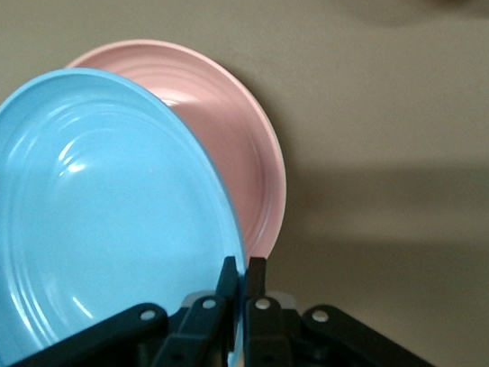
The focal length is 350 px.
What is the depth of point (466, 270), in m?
0.246
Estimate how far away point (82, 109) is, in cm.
18.2
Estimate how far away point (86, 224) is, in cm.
19.8
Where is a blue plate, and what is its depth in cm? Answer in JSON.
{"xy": [106, 213], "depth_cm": 19.4}
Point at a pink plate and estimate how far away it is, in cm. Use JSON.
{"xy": [220, 110], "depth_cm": 25.2}
